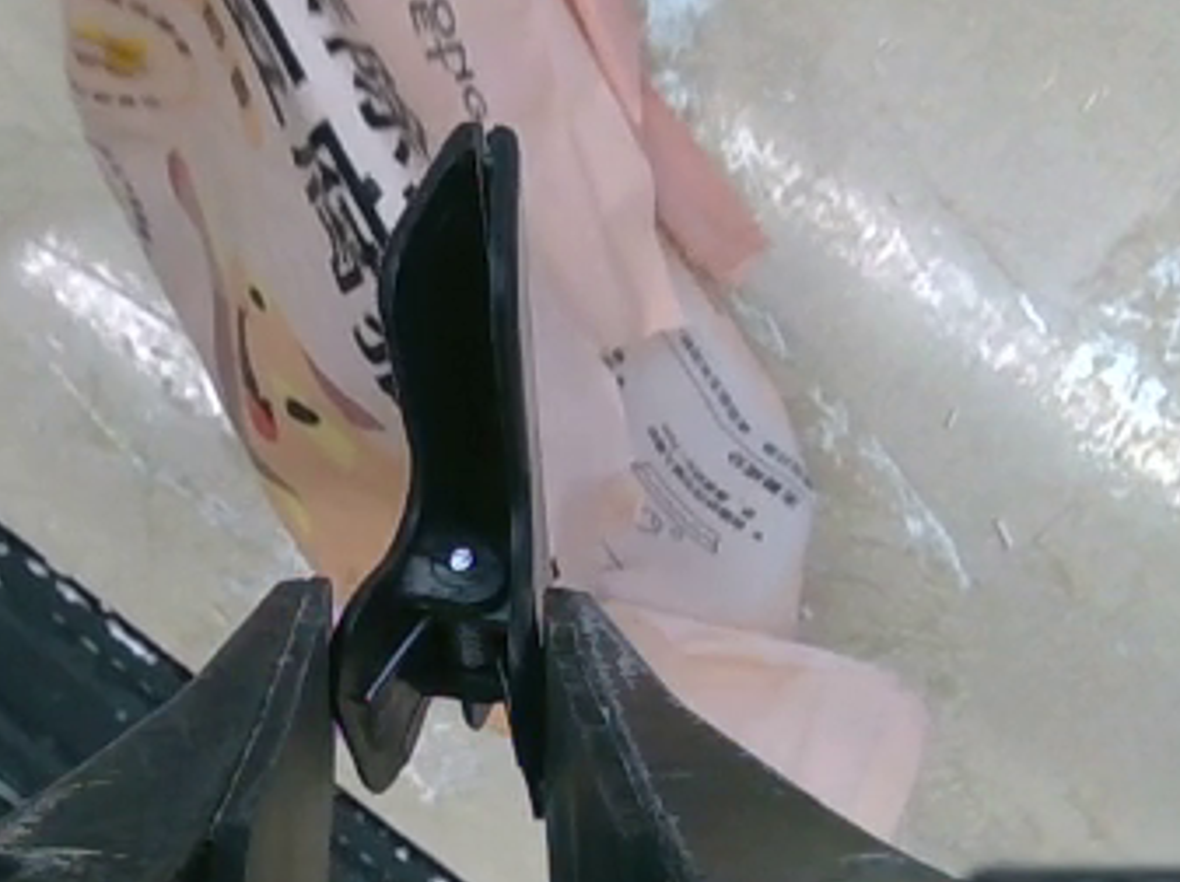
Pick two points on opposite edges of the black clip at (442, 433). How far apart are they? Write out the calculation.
True span ≈ 5.6 cm
Edge pixels: (438, 696), (447, 143)
Apparent span = √((447 − 438)² + (696 − 143)²) = 553 px
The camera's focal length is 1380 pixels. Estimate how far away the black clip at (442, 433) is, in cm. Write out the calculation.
Distance from the camera = focal length × true span ÷ apparent span = 1380 × 5.6 ÷ 553 = 14.0 cm
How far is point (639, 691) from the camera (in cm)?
11.0
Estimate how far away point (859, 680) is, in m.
0.245
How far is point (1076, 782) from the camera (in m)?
0.379
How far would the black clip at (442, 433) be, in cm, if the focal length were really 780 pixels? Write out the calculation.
Distance from the camera = focal length × true span ÷ apparent span = 780 × 5.6 ÷ 553 = 7.9 cm
